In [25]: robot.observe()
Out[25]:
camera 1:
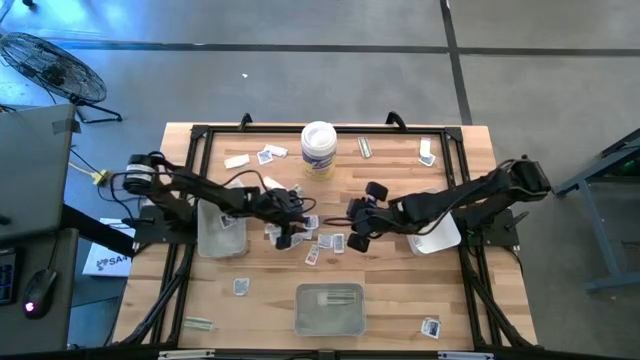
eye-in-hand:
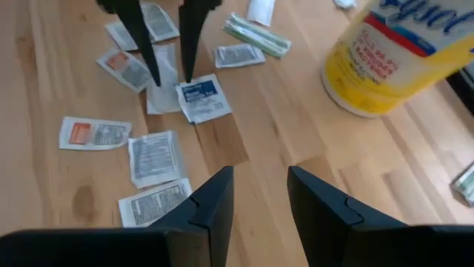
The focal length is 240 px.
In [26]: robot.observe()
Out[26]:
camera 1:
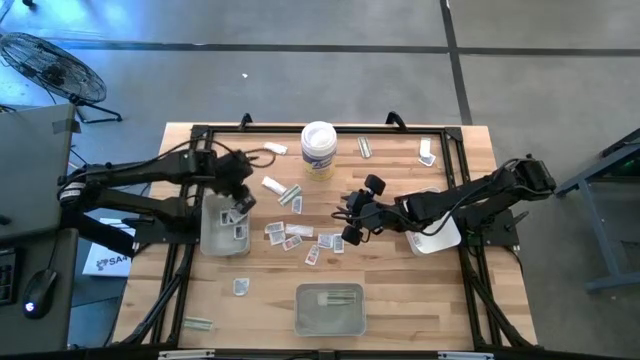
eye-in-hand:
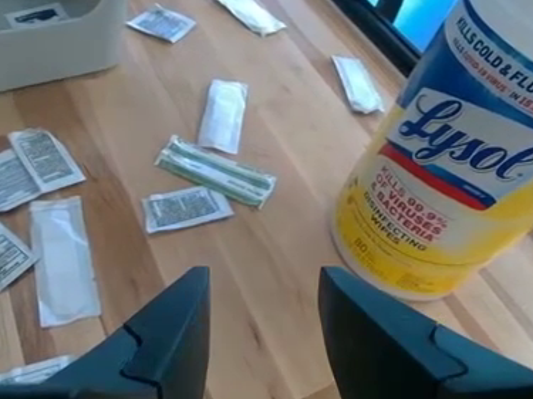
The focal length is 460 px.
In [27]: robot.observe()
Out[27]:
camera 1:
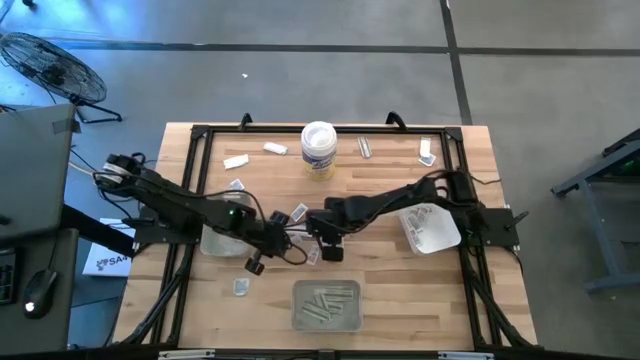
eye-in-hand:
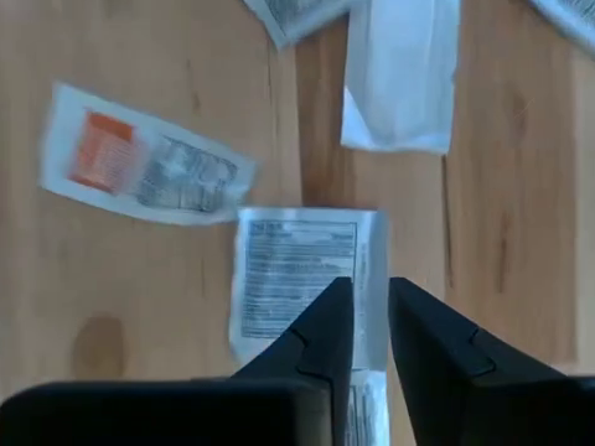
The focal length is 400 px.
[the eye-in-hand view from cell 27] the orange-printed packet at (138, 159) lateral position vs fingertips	Left 71 mm.
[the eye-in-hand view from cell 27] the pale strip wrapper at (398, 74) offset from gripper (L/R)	Right 8 mm.
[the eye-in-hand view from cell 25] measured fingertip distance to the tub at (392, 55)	180 mm.
